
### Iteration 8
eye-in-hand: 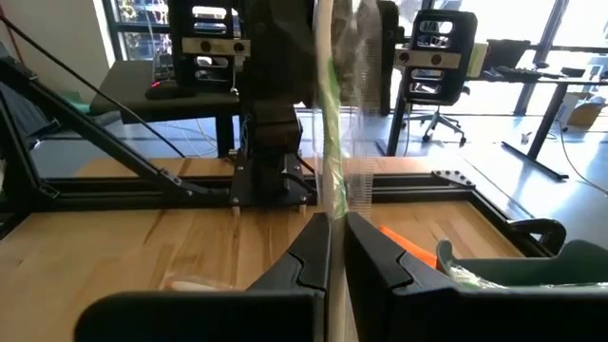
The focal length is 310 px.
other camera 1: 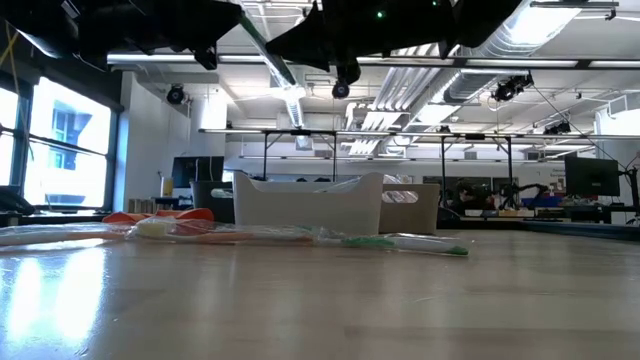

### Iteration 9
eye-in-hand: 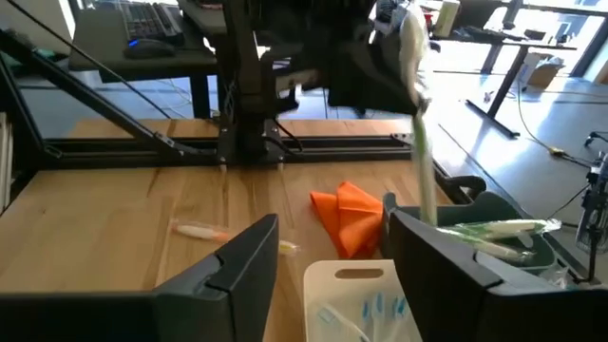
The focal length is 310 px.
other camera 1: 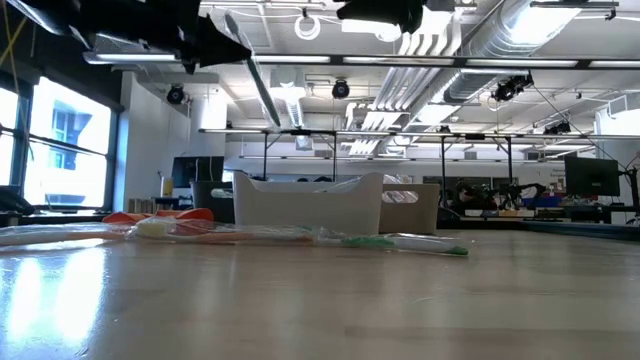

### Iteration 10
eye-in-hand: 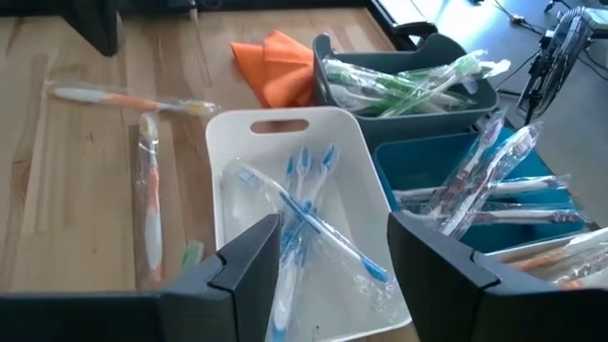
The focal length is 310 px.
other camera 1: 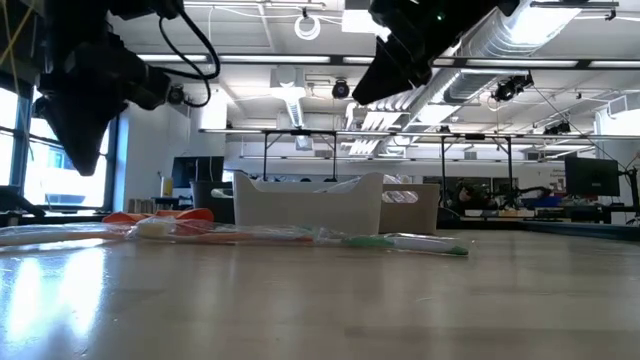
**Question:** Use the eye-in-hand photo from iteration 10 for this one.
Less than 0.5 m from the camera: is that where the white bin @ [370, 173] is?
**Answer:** yes

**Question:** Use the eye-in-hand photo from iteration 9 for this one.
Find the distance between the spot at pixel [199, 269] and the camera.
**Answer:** Close to 0.07 m.

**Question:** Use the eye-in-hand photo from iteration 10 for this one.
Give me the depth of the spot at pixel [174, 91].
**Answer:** The spot at pixel [174, 91] sits about 0.38 m away.

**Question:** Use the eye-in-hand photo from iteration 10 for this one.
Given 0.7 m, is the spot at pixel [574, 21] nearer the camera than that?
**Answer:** no

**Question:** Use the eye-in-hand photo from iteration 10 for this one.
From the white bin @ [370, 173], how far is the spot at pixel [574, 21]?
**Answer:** Straight line: 1.83 m.

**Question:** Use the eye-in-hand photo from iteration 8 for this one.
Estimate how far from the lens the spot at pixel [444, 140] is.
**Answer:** It's 3.21 m away.

